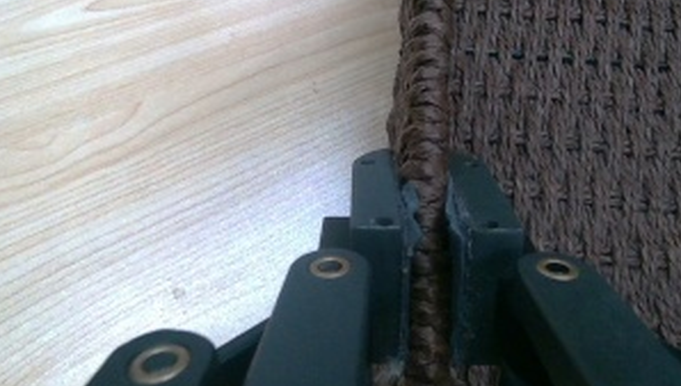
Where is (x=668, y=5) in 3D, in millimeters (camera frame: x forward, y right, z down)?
(236, 165, -94)

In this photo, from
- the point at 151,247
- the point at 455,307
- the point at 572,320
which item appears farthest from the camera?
the point at 151,247

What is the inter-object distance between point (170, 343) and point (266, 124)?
6.46 inches

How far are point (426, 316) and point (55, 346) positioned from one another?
0.156 m

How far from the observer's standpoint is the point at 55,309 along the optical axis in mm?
194

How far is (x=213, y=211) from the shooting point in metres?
0.208

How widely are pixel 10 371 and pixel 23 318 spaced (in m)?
0.018

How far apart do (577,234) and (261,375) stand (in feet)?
0.581

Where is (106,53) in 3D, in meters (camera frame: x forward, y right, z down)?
(0.236, -0.106, -0.063)

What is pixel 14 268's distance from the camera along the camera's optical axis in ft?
0.658

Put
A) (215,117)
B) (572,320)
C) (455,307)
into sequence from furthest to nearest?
(215,117) > (455,307) > (572,320)

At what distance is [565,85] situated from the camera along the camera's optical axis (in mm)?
222

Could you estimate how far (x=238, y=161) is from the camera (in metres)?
0.216

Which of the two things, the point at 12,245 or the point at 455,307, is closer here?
the point at 455,307

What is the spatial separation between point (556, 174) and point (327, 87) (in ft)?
0.358

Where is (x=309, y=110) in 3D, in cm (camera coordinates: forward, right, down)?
(22.5, -1.3, -3.7)

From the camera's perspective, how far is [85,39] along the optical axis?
9.41 inches

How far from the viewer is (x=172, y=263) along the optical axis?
0.656ft

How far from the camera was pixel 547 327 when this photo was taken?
0.066 m

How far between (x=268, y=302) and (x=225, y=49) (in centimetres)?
12.0

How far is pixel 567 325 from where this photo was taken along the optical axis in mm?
64

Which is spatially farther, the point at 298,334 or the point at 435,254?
the point at 435,254

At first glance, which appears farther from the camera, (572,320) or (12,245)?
(12,245)
